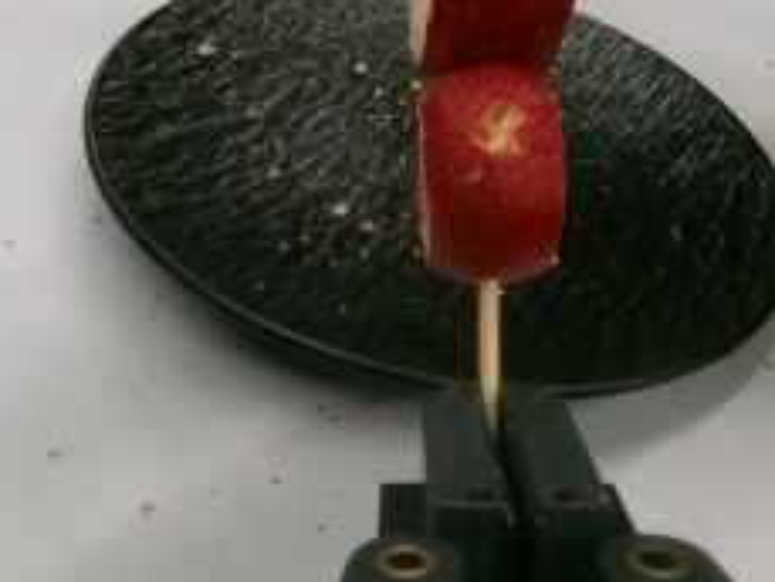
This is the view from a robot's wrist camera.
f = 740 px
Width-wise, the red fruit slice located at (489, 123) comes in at 1.8 centimeters.
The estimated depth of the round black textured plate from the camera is 21.8 centimeters.
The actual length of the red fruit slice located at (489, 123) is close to 2.6 centimeters.
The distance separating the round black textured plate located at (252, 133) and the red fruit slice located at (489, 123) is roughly 14.7 centimeters.
